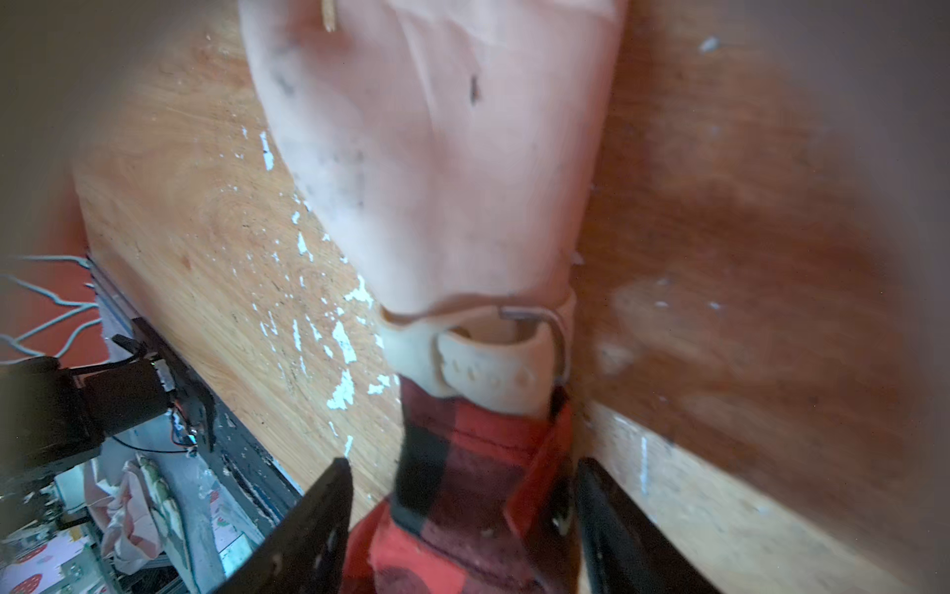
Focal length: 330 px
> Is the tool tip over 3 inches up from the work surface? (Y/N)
N
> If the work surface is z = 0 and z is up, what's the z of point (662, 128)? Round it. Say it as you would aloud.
zero inches
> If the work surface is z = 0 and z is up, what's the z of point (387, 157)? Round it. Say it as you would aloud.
two inches
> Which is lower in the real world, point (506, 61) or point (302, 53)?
point (506, 61)
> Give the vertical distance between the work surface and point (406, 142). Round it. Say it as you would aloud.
two inches
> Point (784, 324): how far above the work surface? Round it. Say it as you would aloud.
zero inches
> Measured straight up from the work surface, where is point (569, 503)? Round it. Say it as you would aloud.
one inch
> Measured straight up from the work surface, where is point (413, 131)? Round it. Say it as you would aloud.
two inches
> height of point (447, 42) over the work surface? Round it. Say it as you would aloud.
two inches
